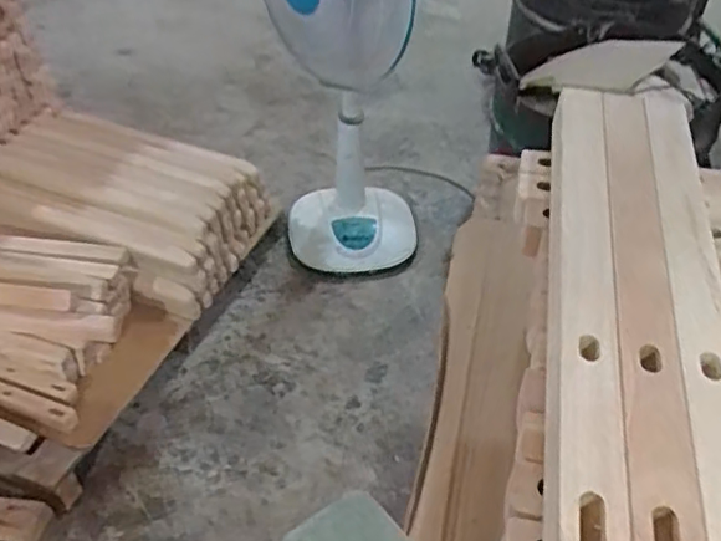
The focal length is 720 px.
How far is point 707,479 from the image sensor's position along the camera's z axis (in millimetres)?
338

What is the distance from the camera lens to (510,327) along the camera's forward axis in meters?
0.64

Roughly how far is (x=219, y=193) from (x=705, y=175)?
1.16 m

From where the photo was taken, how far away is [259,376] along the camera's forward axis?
1.61 meters

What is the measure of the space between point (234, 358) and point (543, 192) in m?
1.19

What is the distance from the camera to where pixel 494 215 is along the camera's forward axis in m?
0.80

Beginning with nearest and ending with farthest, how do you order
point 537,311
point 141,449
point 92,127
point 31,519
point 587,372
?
point 587,372, point 537,311, point 31,519, point 141,449, point 92,127

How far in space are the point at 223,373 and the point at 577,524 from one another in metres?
1.34

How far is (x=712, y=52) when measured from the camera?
5.691ft

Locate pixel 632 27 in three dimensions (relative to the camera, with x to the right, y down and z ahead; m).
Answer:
(0.750, -0.668, 1.980)

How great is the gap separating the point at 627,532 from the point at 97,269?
4.469 feet

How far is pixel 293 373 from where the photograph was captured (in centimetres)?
161.5

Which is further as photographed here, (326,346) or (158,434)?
(326,346)

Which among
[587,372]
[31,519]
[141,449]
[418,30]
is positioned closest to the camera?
[587,372]

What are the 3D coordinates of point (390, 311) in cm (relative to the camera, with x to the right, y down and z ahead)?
(7.2, 9.7, 169.5)

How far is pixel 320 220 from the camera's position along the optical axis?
1847mm

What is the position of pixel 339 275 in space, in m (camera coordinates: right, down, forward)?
(-0.052, 0.013, 1.833)

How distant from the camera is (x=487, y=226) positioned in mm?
770

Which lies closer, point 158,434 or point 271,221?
point 158,434

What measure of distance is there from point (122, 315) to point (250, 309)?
13.26 inches

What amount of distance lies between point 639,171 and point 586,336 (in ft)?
0.56

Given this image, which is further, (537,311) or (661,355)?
(537,311)

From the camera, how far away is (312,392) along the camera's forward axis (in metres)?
1.58
